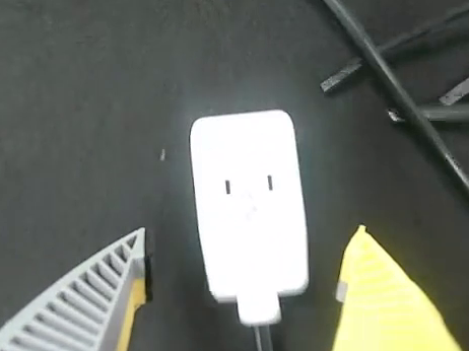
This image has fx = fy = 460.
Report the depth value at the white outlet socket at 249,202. ~12.2 centimetres.
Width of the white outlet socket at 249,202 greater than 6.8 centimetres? No.
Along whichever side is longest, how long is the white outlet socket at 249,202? ~5.6 centimetres.
